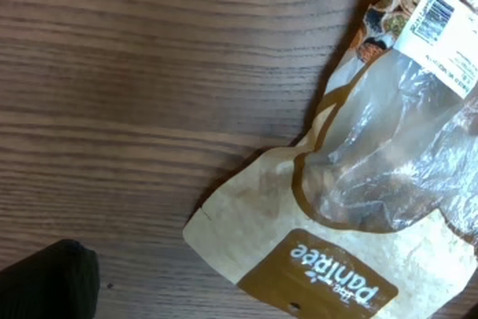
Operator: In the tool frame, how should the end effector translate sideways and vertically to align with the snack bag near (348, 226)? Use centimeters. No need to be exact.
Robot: Right: 2 cm, then down: 8 cm
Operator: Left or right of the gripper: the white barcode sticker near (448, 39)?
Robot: Right
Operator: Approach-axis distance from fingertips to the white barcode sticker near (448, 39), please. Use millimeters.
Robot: 143 mm
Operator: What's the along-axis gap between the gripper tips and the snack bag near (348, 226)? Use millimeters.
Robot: 104 mm
